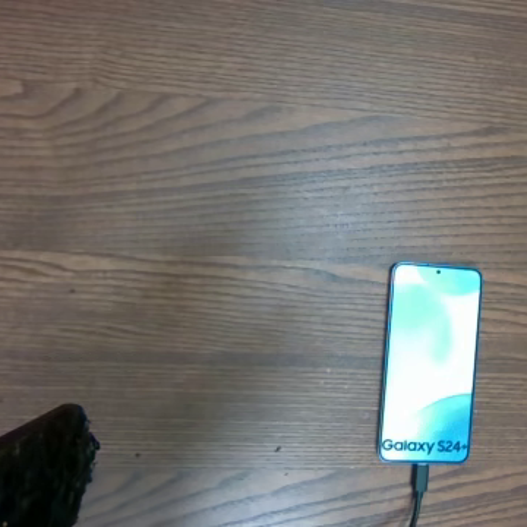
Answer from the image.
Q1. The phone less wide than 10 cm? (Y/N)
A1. Y

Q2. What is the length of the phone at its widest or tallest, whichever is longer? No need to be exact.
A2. 16 cm

